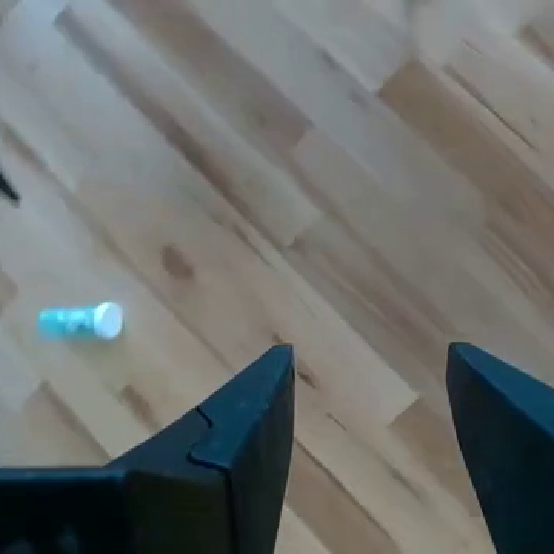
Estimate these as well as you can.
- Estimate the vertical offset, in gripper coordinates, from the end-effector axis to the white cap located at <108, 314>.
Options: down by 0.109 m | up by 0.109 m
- down by 0.109 m
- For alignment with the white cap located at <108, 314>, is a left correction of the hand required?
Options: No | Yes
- Yes
